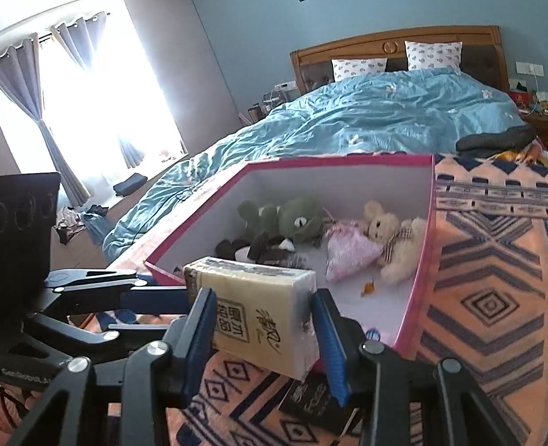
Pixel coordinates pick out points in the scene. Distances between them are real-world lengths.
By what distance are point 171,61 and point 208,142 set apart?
38.06 inches

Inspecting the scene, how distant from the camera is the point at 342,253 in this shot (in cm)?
30.4

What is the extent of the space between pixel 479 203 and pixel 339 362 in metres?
0.385

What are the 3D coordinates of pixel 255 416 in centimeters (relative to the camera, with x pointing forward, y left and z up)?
(21.2, 1.5, -18.3)

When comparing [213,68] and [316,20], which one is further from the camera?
[213,68]

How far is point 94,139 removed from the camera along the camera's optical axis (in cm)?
200.5

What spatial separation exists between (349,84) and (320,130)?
2.868 feet

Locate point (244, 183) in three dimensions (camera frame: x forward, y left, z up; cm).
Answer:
(43.6, 4.7, 6.4)

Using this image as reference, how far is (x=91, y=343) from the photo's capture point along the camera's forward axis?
8.8 centimetres

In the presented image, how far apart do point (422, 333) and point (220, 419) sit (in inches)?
8.52

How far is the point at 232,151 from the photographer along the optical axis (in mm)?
1350

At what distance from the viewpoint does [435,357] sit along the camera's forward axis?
19.7 cm

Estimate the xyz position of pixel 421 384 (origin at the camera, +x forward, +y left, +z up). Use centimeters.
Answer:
(5.9, -4.3, -4.5)

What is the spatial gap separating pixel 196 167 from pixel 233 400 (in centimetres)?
122.6

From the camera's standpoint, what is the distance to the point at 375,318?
0.254 meters

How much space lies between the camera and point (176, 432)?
0.683ft

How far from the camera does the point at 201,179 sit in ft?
4.040

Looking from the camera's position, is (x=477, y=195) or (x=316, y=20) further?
(x=316, y=20)

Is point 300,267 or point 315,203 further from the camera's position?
point 315,203

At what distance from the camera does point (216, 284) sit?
0.125 meters

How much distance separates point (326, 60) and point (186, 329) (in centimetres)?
234.2

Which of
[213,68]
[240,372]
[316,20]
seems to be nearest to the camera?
[240,372]

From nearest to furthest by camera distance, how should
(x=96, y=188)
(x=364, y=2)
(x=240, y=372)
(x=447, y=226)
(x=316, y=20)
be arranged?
(x=240, y=372) < (x=447, y=226) < (x=364, y=2) < (x=316, y=20) < (x=96, y=188)
